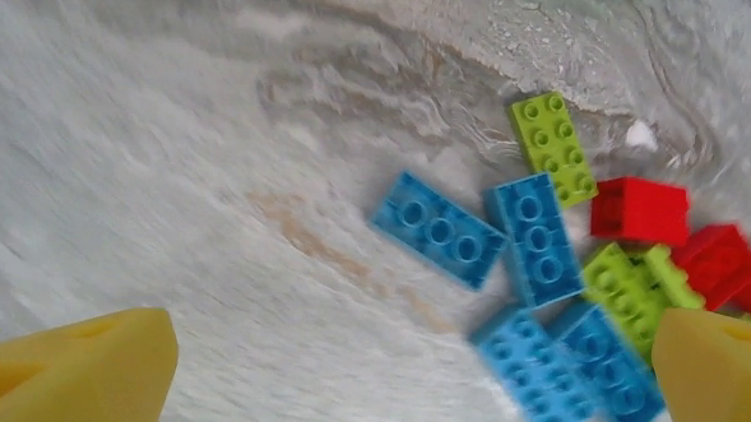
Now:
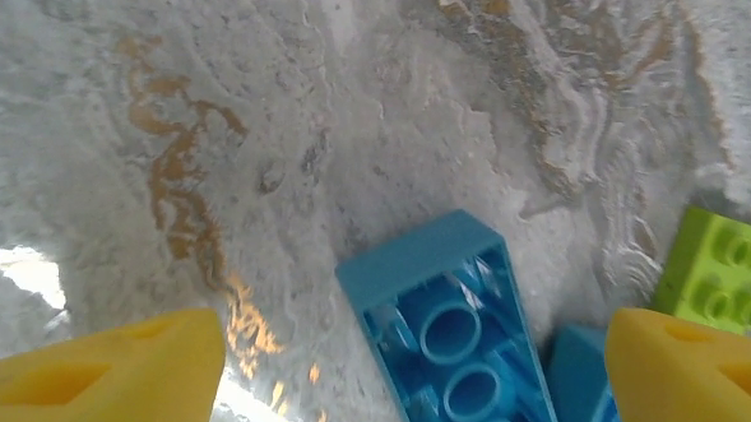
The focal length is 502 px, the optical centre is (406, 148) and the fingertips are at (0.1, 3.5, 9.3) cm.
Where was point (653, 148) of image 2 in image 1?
[467, 98]
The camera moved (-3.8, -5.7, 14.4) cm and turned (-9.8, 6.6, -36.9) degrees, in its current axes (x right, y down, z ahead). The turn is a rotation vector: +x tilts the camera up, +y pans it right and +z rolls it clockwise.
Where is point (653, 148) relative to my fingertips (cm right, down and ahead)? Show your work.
Same point in image 1: (467, 98)
Lens distortion: small
With the camera's turn undone = (467, 98) rotated by (9.8, -6.6, 36.9) degrees = (459, 46)
Parallax in x = 459 - 653 = -194 px
Pixels from centre = 459 - 406 = 53 px
Depth = (focal length × move right - pixels from centre × move ahead) / parallax = (502 × (-3.8) - 53 × 14.4) / (-194) = (-1907.6 - 763.2) / (-194) = -2670.8 / (-194) = 13.8 cm
Right of the camera = (x - centre x) × depth / focal length = (653 - 406) × 13.8 / 502 = 6.8 cm
Down from the camera = (y - centre y) × depth / focal length = (148 - 148) × 13.8 / 502 = 0.0 cm
From the fingertips = (right, down, depth) - fingertips = (6.8, 0.0, 13.8) - (0.1, 3.5, 9.3) = (6.7, -3.5, 4.5) cm
Between the fingers? no
